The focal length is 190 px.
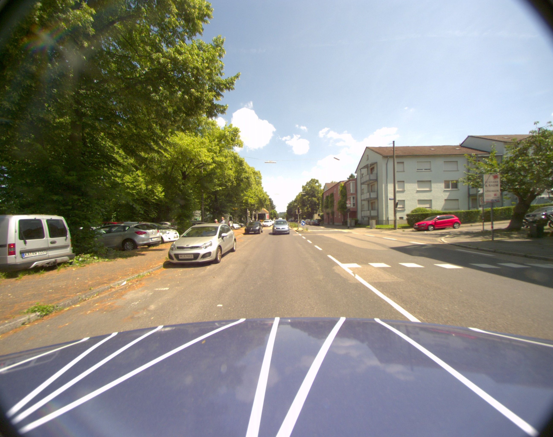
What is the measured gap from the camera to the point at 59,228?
6038 millimetres

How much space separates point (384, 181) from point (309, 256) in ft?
82.0

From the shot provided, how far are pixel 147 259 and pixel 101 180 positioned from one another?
3.84 meters

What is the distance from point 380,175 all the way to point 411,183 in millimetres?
4341

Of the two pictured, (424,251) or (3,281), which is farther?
(424,251)

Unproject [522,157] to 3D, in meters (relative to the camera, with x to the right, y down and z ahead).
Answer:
(17.26, -4.46, 13.69)

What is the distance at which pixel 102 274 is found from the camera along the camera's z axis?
5.91 meters

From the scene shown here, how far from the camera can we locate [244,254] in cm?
949

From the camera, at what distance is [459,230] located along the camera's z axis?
1690cm

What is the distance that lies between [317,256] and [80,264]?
8.69 m

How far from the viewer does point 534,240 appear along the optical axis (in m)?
10.7

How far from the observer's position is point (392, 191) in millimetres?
27869

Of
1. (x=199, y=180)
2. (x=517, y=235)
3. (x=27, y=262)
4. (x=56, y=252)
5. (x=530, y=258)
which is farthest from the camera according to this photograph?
(x=199, y=180)

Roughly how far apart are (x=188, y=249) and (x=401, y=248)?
10026 mm

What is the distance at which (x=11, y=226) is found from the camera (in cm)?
497

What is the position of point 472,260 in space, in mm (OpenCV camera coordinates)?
(7262, 1468, 7239)

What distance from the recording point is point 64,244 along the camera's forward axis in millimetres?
6119

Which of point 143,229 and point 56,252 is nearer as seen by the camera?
point 56,252

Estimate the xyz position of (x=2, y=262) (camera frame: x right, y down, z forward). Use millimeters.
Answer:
(-6789, 1040, 4788)

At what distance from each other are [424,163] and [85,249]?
119 feet

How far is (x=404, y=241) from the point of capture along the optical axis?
42.6 ft

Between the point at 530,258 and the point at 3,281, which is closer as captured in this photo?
the point at 3,281

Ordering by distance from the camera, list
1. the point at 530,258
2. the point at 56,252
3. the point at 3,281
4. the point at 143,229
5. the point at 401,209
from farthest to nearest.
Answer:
the point at 401,209 → the point at 143,229 → the point at 530,258 → the point at 56,252 → the point at 3,281
